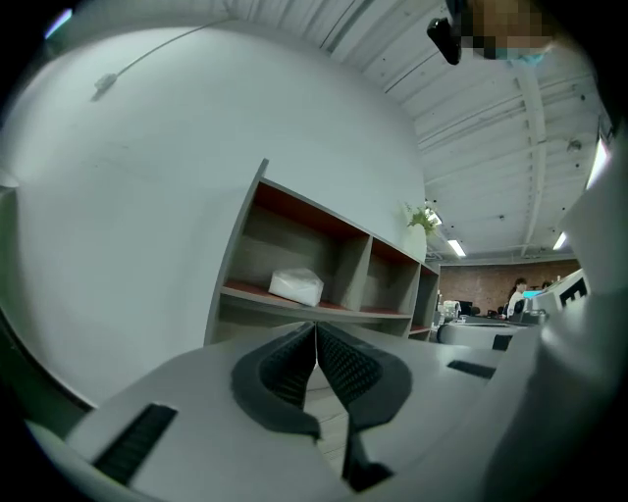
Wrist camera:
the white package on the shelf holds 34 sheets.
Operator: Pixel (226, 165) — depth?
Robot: roughly 34.2 centimetres
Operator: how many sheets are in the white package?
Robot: 34 sheets
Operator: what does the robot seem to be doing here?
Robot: it seems to be reaching toward a shelf unit with its gripper, maybe to pick something up or put something down.
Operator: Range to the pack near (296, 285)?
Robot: roughly 28.1 centimetres
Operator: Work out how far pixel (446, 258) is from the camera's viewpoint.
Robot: roughly 398.2 centimetres
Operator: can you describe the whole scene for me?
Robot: a black two-fingered gripper points toward a grey shelving unit with reddish-brown surfaces inside, set against a plain white wall. a white package is in one of the compartments and there's a white vase with greenery on top. off to the right is an open office area with a brick wall, ceiling lights and a person in the background.
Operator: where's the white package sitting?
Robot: it's on a shelf inside the grey shelving unit.
